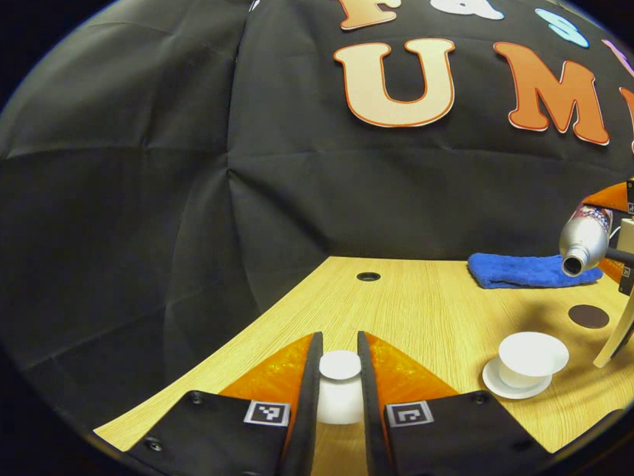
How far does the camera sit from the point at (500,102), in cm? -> around 36.8 cm
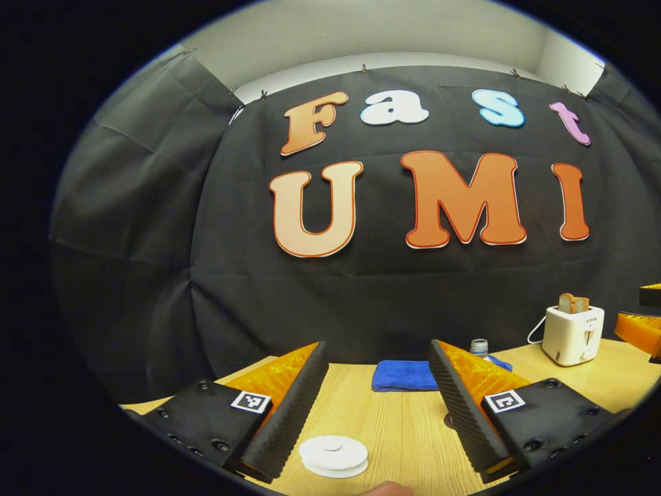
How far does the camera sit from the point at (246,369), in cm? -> around 55.9 cm
